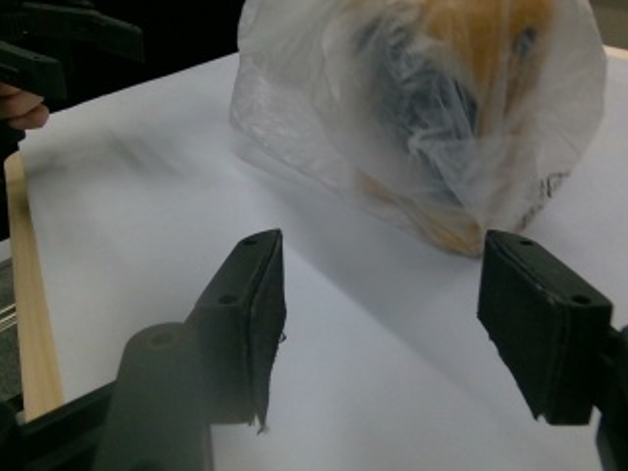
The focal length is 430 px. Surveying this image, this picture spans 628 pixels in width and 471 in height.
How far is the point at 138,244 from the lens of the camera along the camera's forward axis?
0.954 feet

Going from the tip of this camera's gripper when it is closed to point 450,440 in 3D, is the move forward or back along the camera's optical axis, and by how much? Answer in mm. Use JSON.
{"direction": "forward", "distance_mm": 48}

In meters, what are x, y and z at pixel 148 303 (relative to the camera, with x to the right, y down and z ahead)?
(-0.093, 0.038, 0.248)

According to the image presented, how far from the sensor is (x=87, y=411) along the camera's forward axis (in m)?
0.063

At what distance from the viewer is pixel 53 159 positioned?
1.364ft

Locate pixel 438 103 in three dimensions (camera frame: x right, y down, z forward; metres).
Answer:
(0.052, -0.056, 0.175)

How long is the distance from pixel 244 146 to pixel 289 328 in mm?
201

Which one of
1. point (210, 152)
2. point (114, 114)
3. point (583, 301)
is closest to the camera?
point (583, 301)

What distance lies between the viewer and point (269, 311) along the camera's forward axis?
8.5 cm

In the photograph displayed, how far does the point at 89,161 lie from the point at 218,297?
382 mm

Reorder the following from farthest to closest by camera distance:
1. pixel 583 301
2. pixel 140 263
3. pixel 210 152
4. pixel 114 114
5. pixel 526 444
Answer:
pixel 114 114, pixel 210 152, pixel 140 263, pixel 526 444, pixel 583 301

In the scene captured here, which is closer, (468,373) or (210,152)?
(468,373)

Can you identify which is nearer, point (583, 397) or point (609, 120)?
point (583, 397)

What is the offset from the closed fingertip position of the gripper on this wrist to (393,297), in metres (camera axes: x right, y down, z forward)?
(0.024, 0.025, 0.106)

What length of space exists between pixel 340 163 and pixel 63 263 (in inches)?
7.72

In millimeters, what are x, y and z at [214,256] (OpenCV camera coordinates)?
(-60, 13, 267)

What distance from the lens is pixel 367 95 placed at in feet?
0.619

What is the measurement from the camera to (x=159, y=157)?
1.244 ft

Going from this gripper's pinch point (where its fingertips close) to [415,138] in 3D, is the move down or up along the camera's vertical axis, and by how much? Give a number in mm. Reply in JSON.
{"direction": "up", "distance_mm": 50}

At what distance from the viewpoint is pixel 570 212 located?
0.793 feet

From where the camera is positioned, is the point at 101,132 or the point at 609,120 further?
the point at 101,132

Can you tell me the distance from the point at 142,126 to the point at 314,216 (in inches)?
9.89

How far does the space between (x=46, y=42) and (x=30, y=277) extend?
180 millimetres

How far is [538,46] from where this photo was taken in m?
0.160

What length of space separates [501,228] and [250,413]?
0.173 meters

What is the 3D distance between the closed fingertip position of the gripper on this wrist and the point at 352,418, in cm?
9.3

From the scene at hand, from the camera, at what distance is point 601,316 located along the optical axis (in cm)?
6.4
